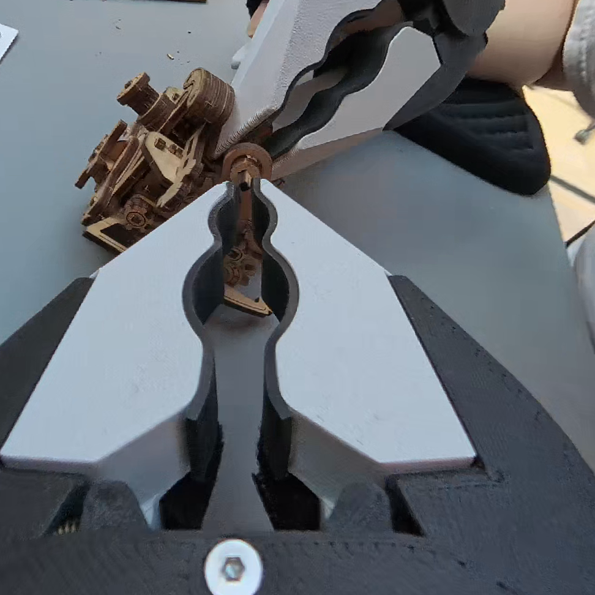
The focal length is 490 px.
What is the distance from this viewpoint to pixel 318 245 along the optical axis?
105mm

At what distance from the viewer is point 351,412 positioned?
74 mm

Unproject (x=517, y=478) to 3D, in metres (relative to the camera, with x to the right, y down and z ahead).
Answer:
(0.027, 0.022, 0.069)

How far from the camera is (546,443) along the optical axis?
7.3 centimetres

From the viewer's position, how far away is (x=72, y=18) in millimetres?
232

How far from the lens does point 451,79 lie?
0.20 metres

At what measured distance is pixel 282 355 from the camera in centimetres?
8.1

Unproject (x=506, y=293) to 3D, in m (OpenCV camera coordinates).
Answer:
(0.112, -0.006, 0.284)

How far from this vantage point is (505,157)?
328 millimetres

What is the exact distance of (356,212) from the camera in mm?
260

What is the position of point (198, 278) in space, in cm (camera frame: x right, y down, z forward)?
(-2.0, -0.5, 9.7)

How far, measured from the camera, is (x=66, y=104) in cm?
20.4
